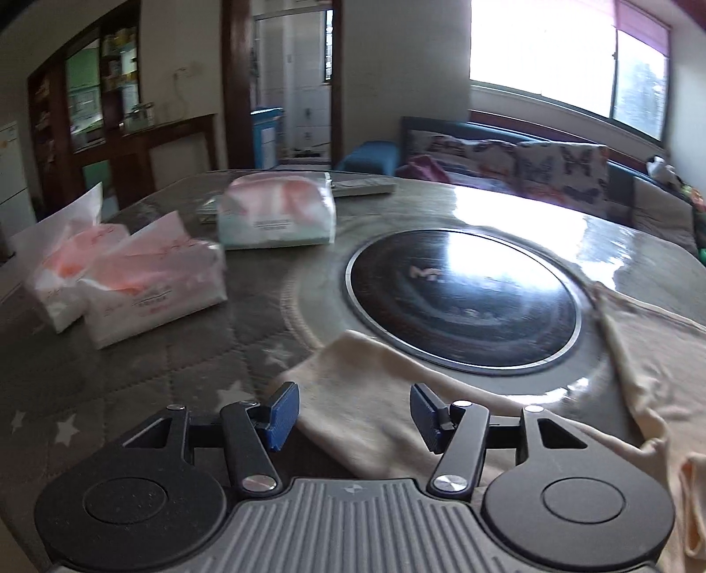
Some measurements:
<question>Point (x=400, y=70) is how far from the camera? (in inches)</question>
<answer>~60 in</answer>
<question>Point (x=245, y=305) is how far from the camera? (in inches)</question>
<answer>~10 in</answer>
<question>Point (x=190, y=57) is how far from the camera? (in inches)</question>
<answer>~62 in</answer>
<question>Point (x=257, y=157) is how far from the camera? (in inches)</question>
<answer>~108 in</answer>
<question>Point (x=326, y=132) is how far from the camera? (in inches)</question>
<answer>~146 in</answer>
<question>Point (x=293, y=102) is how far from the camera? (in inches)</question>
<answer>~139 in</answer>
